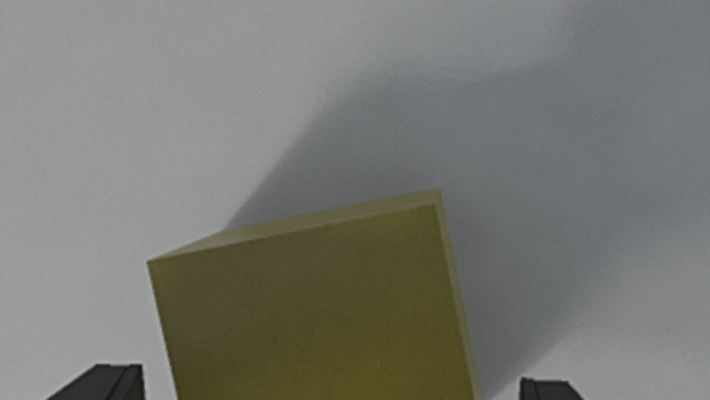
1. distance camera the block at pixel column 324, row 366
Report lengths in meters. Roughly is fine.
0.12m
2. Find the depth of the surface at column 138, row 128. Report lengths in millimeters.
156mm
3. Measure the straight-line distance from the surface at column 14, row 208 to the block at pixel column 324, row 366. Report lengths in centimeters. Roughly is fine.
7cm
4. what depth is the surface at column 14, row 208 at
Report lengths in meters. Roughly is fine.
0.16m
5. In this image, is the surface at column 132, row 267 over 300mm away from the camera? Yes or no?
No
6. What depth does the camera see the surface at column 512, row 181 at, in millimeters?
150mm
